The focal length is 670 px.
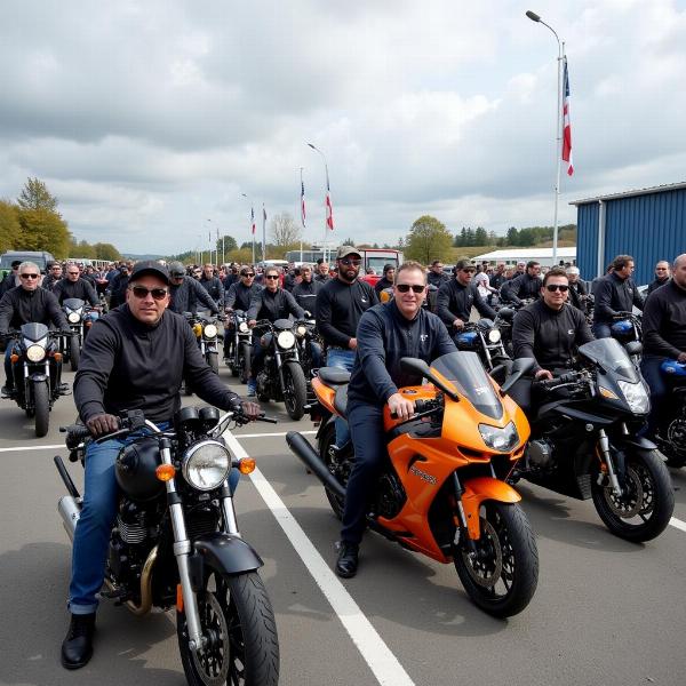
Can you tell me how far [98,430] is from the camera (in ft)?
9.37

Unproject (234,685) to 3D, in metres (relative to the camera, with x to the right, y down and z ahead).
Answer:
(-0.42, 1.34, 2.63)

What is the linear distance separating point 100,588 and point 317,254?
123ft

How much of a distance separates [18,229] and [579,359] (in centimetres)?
7597

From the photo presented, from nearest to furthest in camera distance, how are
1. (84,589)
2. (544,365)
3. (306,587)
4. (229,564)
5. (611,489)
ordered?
(229,564) → (84,589) → (306,587) → (611,489) → (544,365)

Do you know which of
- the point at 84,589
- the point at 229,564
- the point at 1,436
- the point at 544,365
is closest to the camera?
the point at 229,564

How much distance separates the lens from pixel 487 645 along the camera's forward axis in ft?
10.5

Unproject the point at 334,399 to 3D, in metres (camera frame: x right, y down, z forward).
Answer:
(-0.06, 0.41, 4.87)

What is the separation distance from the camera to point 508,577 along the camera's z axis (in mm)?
3402

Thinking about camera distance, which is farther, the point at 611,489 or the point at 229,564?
the point at 611,489

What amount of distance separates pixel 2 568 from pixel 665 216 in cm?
2280

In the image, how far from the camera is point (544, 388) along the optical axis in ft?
16.7

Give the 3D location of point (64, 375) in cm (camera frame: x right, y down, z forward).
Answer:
(-496, 58, 1197)

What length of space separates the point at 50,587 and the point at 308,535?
165 cm

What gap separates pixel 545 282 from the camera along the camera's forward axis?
5.68 metres

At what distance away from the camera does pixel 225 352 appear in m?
12.8

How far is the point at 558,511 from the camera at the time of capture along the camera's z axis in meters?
5.13

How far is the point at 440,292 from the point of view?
10242mm

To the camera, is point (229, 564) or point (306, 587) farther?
point (306, 587)

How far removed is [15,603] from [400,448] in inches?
89.2

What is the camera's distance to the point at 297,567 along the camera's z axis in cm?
413

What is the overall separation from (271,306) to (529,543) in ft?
23.6
